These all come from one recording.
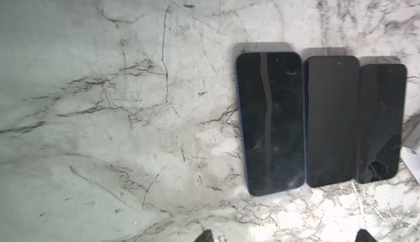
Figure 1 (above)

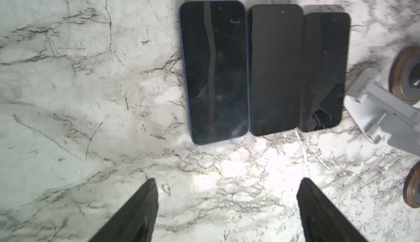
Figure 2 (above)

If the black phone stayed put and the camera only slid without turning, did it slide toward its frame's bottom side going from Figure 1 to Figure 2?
yes
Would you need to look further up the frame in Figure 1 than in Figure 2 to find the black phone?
no
